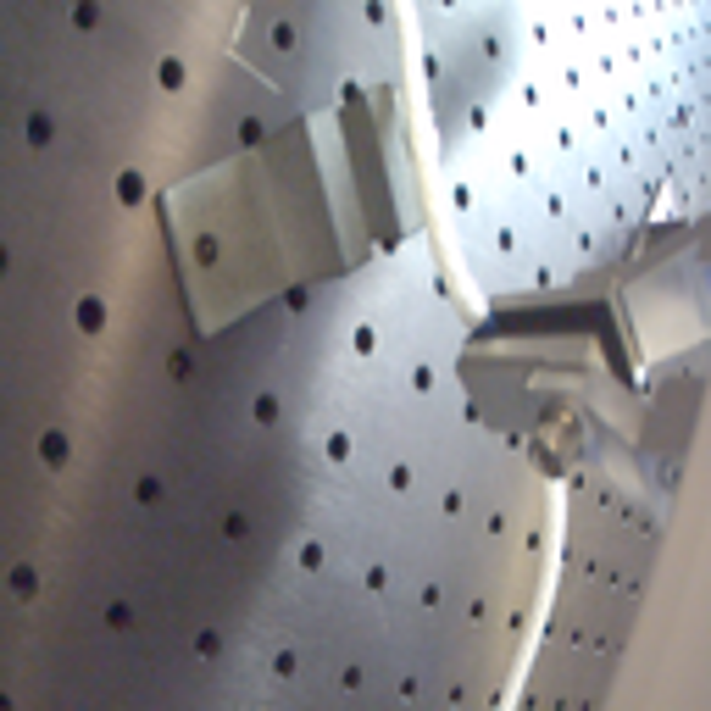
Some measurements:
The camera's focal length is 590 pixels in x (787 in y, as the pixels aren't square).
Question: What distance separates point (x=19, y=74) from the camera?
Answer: 4.4 inches

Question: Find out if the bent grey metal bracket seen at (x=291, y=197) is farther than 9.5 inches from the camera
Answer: No

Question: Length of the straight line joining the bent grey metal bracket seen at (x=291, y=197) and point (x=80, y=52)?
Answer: 2.3 inches

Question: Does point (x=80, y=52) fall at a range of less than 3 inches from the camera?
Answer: No

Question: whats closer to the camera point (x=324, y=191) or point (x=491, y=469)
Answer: Point (x=324, y=191)

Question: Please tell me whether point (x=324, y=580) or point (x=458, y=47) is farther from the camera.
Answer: Point (x=458, y=47)

